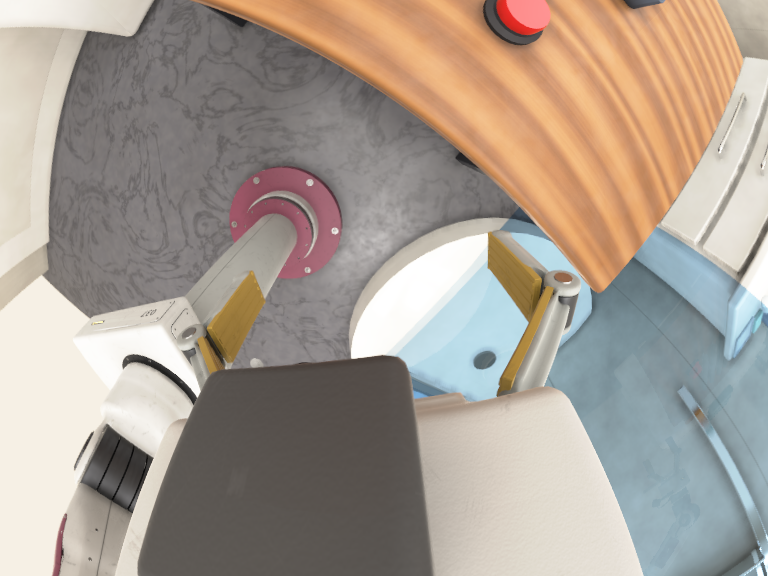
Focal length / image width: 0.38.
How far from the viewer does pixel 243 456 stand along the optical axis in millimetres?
25

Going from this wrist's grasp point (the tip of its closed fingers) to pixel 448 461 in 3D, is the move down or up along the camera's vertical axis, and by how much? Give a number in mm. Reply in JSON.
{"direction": "down", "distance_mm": 41}

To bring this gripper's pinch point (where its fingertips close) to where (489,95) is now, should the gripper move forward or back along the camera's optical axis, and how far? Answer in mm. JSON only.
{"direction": "forward", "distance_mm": 65}

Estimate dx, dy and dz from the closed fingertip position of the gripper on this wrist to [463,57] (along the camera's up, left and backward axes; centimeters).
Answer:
(21.6, -8.7, -4.5)

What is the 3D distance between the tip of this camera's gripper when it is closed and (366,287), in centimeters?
111.3

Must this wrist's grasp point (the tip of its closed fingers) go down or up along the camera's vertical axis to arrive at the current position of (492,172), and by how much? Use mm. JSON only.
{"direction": "up", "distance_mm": 114}

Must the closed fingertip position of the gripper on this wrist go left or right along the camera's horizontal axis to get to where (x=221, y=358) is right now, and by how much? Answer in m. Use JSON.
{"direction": "left", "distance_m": 0.075}

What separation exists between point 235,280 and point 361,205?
1.00 meters

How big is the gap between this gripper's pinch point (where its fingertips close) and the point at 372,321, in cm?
107.6

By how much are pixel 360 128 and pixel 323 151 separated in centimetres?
16.3

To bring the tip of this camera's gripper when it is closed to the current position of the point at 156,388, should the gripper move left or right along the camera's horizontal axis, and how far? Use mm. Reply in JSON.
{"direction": "left", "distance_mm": 321}

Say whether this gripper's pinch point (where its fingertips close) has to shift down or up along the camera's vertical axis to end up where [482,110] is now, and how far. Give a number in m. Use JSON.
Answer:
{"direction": "up", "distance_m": 0.169}

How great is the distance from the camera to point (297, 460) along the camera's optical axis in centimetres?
2.5

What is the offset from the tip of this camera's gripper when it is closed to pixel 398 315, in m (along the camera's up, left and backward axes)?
(-0.127, -0.069, -1.038)

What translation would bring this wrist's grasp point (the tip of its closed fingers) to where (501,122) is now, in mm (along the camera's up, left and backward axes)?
(160, -131, -80)

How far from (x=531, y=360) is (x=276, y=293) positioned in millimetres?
1350

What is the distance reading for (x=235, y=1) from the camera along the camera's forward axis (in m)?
0.17

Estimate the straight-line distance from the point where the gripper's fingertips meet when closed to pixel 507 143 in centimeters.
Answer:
21.9

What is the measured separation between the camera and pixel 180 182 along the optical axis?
997 mm

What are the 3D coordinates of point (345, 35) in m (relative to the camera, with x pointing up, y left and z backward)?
(0.243, 0.037, -0.203)
